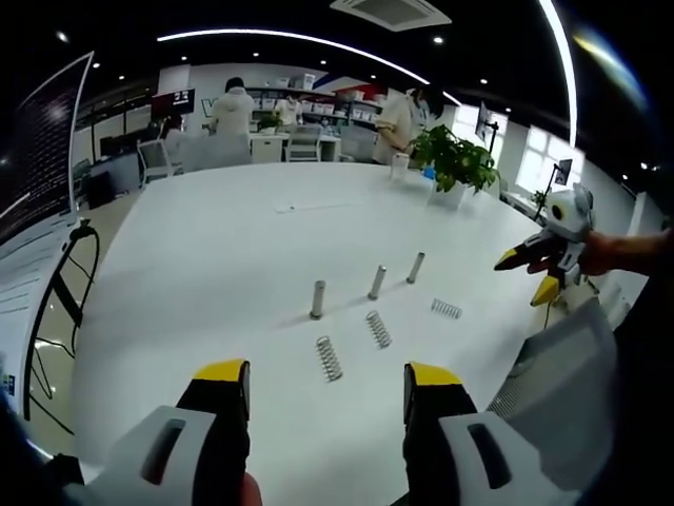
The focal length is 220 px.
A string stretched from the spot at pixel [496, 230] to the spot at pixel [399, 119] would measure 1.12m.
From the viewpoint of this photo, the spot at pixel [276, 286] is 0.33m away.
The direct distance between the spot at pixel [403, 180] and the spot at pixel [175, 296] works out to 1.12m.
The distance from the camera to the spot at pixel [506, 317] comes out to 0.32m.
